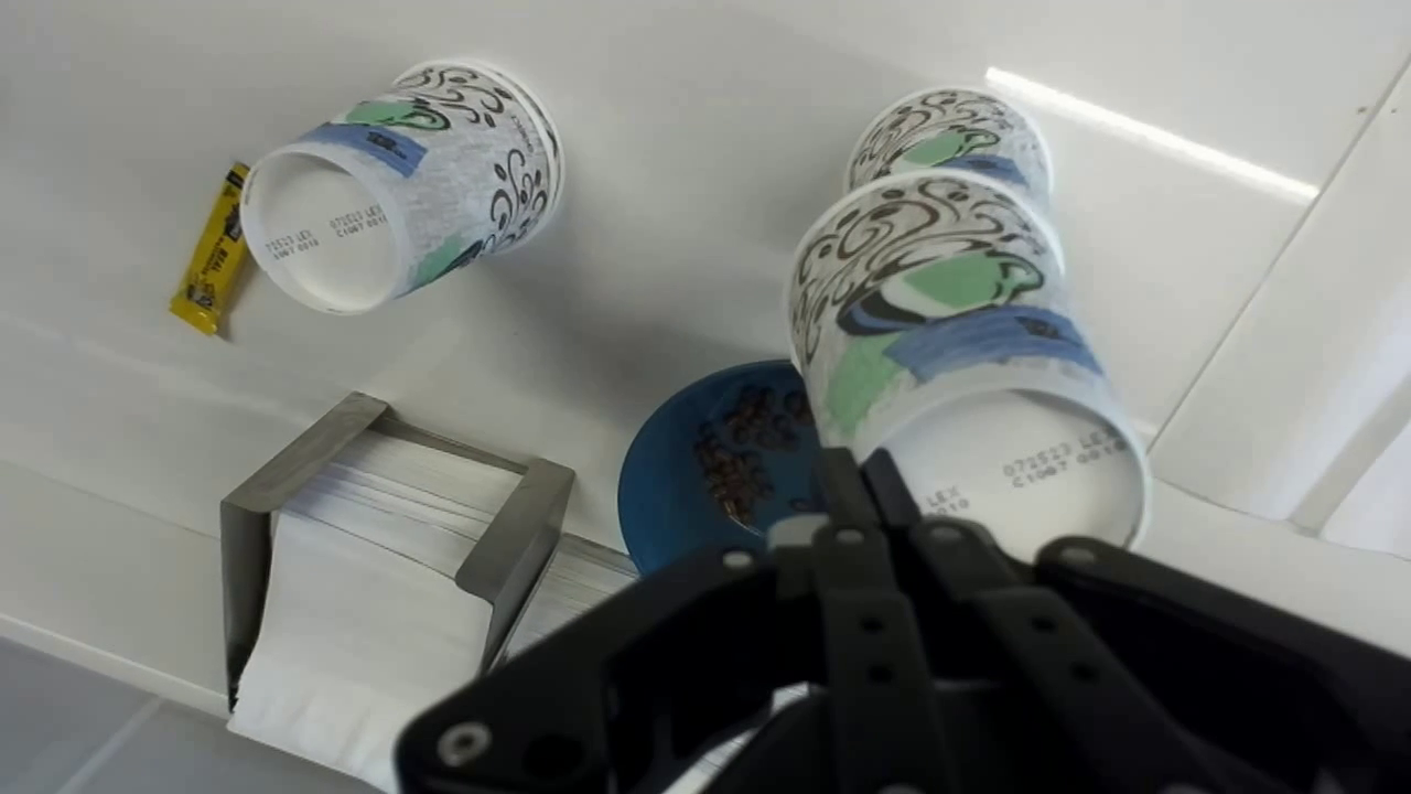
[request] wondering how long the cup near (413,185) is
No need to be exact.
[reply] close to 5 inches
[request] What's the depth to the blue bowl? No need to be exact.
[reply] 18 inches.
[request] In terms of distance to the camera, which is greater: the yellow packet or the cup near (413,185)?
[reply] It would be the yellow packet.
